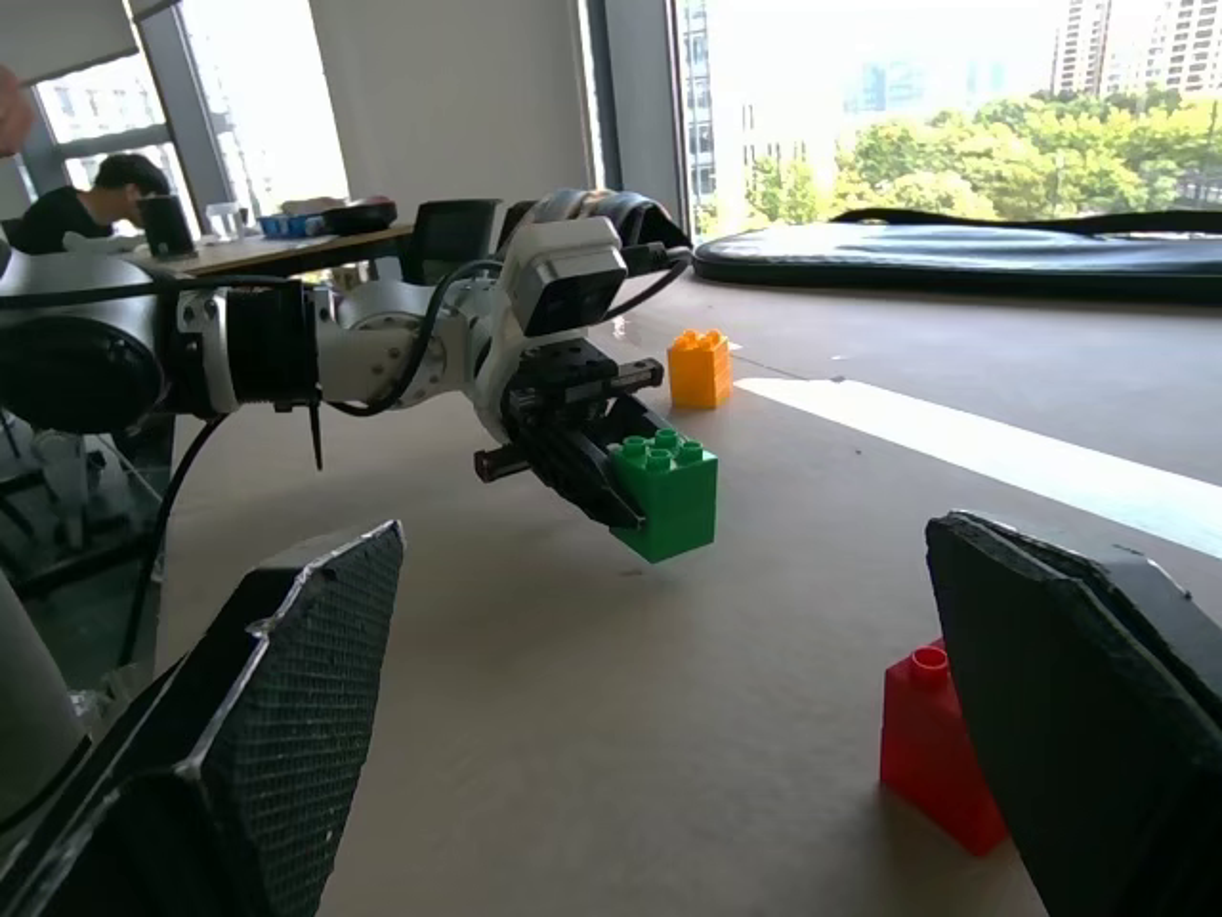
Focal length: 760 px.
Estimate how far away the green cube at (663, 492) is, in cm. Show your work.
True size ≈ 5.1 cm
Edge pixels: (662, 430), (666, 558)
Apparent size = √((666 - 662)² + (558 - 430)²) = 128 px
Distance = focal length × true size / apparent size = 760 × 5.1 / 128 = 30.3 cm
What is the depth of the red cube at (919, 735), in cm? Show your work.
True size ≈ 4.5 cm
Edge pixels: (895, 663), (954, 837)
Apparent size = √((954 - 895)² + (837 - 663)²) = 184 px
Distance = focal length × true size / apparent size = 760 × 4.5 / 184 = 18.6 cm
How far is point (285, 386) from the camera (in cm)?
36.6
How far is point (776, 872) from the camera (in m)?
0.182
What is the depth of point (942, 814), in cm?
18.4
